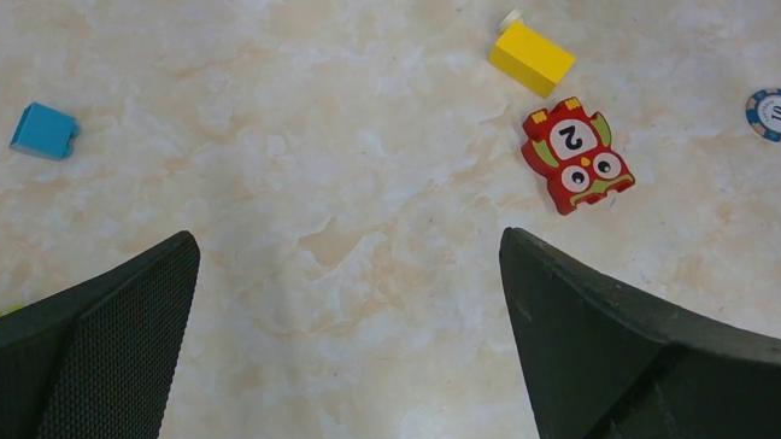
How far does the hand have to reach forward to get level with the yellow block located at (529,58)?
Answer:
20.7 centimetres
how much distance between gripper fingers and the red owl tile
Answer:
24.0 centimetres
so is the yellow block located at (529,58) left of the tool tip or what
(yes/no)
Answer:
no
